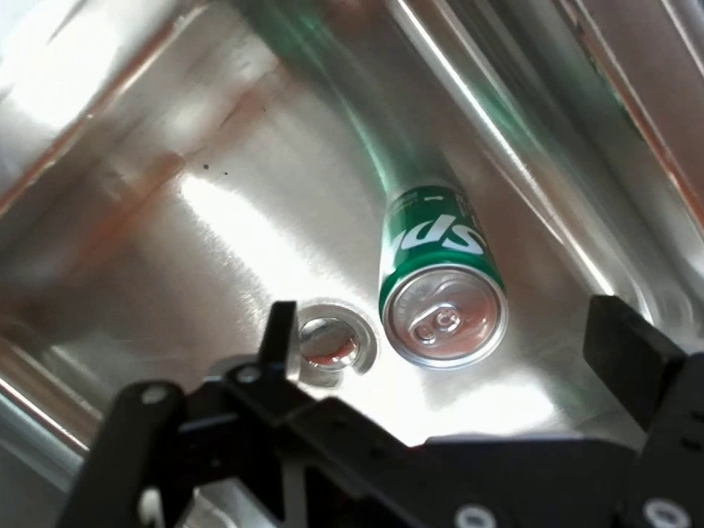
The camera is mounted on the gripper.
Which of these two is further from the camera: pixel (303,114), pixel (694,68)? Pixel (303,114)
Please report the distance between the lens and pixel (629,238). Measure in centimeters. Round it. About 29 cm
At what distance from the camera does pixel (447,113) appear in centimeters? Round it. About 26 cm
